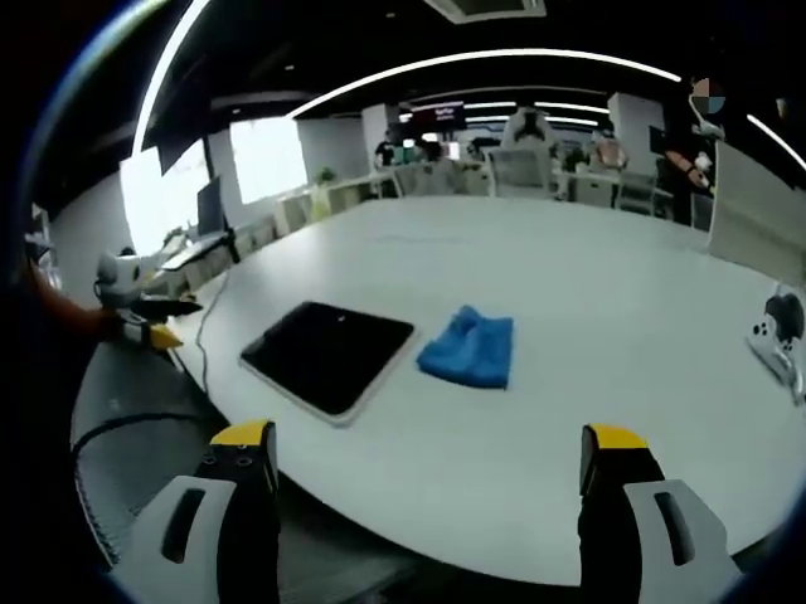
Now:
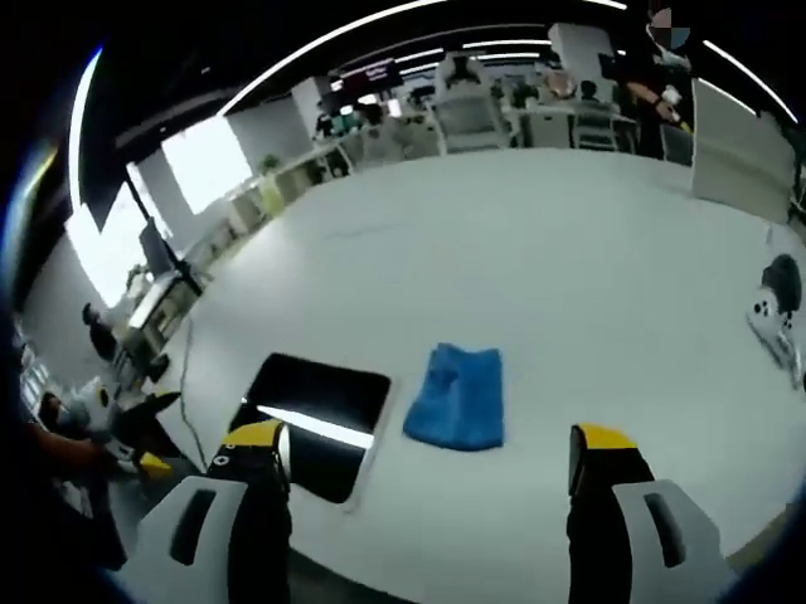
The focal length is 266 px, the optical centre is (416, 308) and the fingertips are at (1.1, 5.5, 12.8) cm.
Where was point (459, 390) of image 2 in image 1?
[474, 339]
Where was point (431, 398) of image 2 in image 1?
[448, 340]
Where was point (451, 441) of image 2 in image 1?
[461, 372]
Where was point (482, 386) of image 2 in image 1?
[495, 340]
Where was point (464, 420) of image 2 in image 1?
[475, 360]
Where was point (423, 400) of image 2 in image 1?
[440, 341]
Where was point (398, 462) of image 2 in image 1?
[406, 387]
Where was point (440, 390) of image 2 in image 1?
[457, 336]
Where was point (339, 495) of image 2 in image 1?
[338, 407]
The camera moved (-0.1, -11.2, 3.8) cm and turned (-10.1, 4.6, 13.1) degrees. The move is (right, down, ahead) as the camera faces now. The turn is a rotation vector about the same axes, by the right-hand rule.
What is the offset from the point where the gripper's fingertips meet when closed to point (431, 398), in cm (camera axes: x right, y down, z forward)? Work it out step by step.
Same point in image 1: (448, 340)
Lens distortion: small
Without the rotation = (448, 340) rotated by (10.1, -4.6, -13.1) degrees = (428, 288)
Parallax in y = 288 - 398 = -110 px
Pixels from centre = 288 - 308 = -20 px
Depth = (focal length * move down - pixels from centre * move ahead) / parallax = (266 * (-11.2) - (-20) * 3.8) / (-110) = (-2979.2 - (-76)) / (-110) = -2903.2 / (-110) = 26.4 cm
Right of the camera ≈ 1.5 cm
Down from the camera ≈ 9.3 cm
From the fingertips = (right, down, depth) - fingertips = (1.5, 9.3, 26.4) - (1.1, 5.5, 12.8) = (0.4, 3.8, 13.6) cm
Would closing now pinch that exact spot? no
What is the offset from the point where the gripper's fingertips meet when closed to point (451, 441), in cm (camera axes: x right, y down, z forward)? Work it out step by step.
Same point in image 1: (461, 372)
Lens distortion: too large to triangulate
Depth by eye ≈ 22.2 cm
Right of the camera ≈ 3.2 cm
Down from the camera ≈ 12.3 cm
From the fingertips = (right, down, depth) - fingertips = (3.2, 12.3, 22.2) - (1.1, 5.5, 12.8) = (2.1, 6.8, 9.4) cm
Would closing now pinch that exact spot? no
